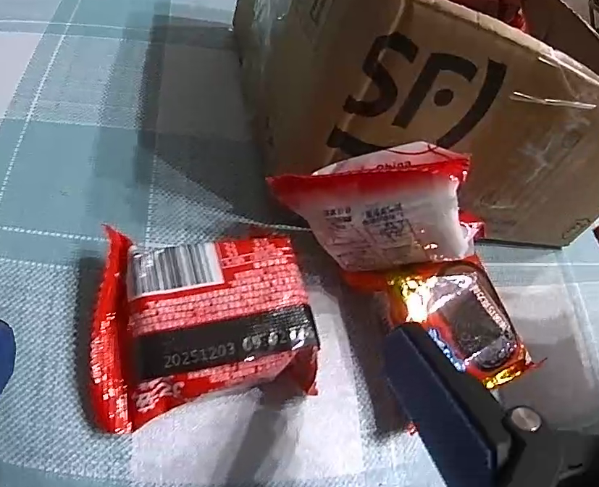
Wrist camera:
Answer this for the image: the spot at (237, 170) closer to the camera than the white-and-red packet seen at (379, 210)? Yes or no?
no

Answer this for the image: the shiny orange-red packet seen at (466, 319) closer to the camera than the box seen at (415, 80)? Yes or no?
no

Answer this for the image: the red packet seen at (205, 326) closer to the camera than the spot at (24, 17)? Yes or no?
yes

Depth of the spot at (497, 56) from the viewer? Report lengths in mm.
123 mm

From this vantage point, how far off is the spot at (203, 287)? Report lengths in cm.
12.8 cm

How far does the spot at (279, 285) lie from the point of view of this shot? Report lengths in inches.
5.3 in

